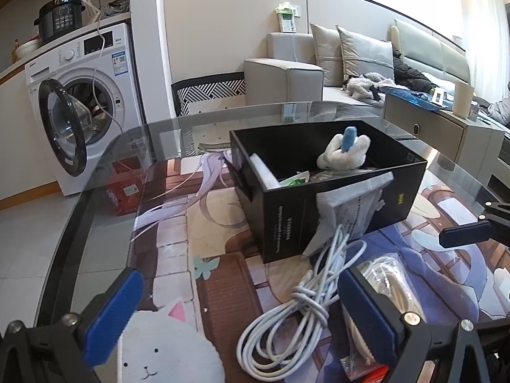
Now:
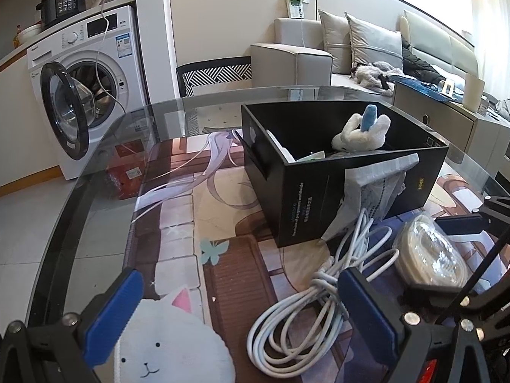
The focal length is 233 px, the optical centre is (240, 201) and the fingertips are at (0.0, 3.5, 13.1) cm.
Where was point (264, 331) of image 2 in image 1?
[252, 339]
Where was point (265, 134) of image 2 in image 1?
[248, 160]
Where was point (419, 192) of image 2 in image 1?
[400, 206]
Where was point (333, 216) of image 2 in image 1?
[312, 233]
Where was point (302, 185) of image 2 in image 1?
[281, 208]
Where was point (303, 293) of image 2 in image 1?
[286, 304]
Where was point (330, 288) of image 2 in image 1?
[308, 301]
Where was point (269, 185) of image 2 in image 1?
[253, 207]
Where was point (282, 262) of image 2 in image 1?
[267, 276]
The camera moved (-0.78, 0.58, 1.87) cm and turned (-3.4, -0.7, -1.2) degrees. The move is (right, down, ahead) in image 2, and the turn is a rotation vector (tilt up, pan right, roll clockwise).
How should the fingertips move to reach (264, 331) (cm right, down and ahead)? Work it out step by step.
Same point in image 1: (252, 339)
Lens distortion: too large to triangulate
Depth by eye ≈ 11.9 cm
Right of the camera ≈ 1.4 cm
Down from the camera ≈ 7.6 cm
Offset = (right, down, depth) - fingertips = (1.4, 7.6, 11.9) - (0.0, 3.5, 13.1) = (1.4, 4.1, -1.2) cm
Between the fingers? no
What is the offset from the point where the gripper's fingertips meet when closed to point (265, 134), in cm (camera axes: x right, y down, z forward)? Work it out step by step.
Same point in image 1: (248, 160)
Lens distortion: too large to triangulate
Depth by eye ≈ 15.8 cm
Right of the camera ≈ 1.7 cm
Down from the camera ≈ -4.7 cm
Offset = (right, down, depth) - fingertips = (1.7, -4.7, 15.8) - (0.0, 3.5, 13.1) = (1.7, -8.2, 2.7) cm
Between the fingers? no
